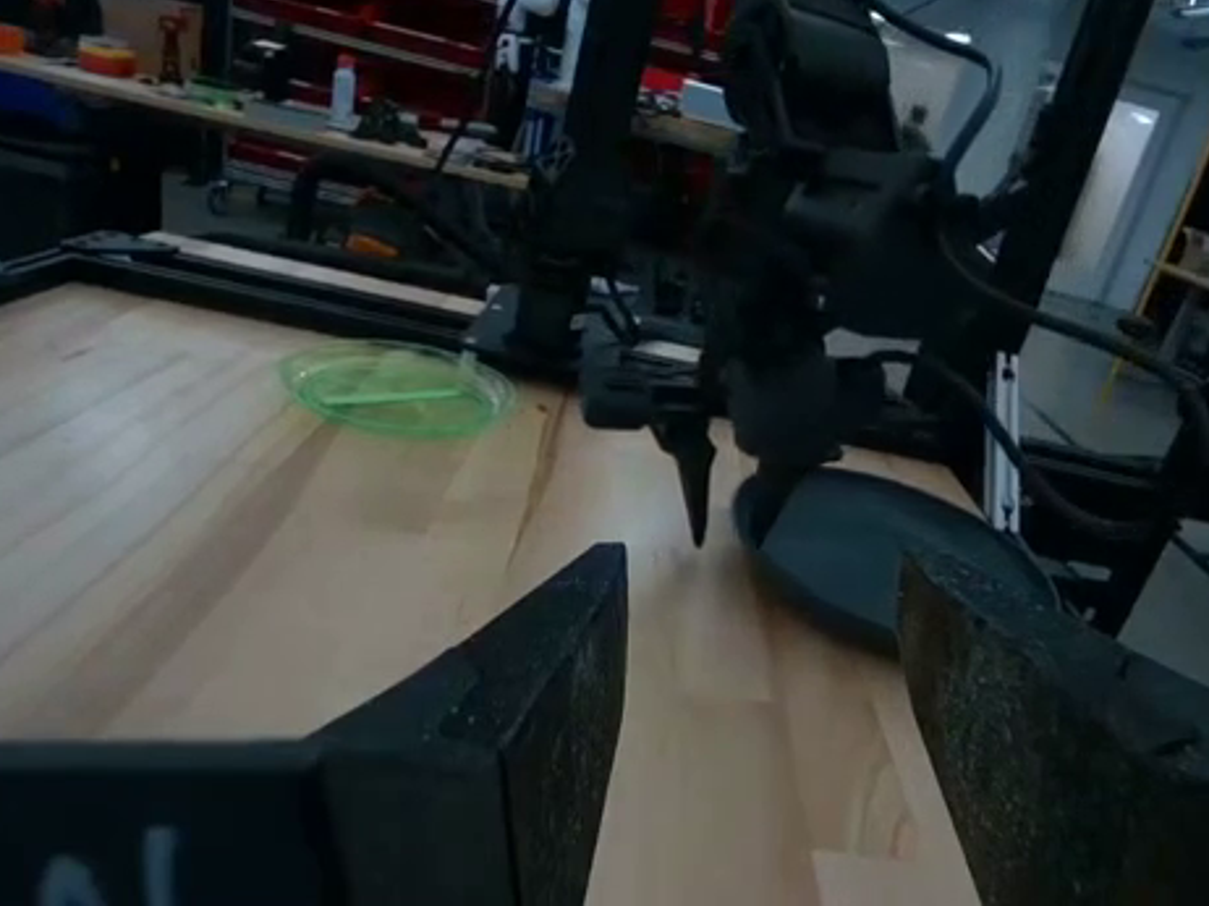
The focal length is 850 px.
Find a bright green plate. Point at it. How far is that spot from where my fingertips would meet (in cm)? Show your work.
Where the fingertips would meet: pixel (777, 591), depth ≈ 11.0 cm
Bright green plate: pixel (399, 391), depth ≈ 60.2 cm
Ahead = object depth − fingertip depth = 60.2 − 11.0 = 49.2 cm
Right of the fingertips ≈ -22.3 cm
Down from the fingertips ≈ -5.6 cm
Distance = √(ahead² + right² + down²) = √(49.2² + (-22.3)² + (-5.6)²) = 54.3 cm
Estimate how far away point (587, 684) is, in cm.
8.0
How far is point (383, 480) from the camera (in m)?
0.49
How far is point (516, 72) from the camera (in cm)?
276.8
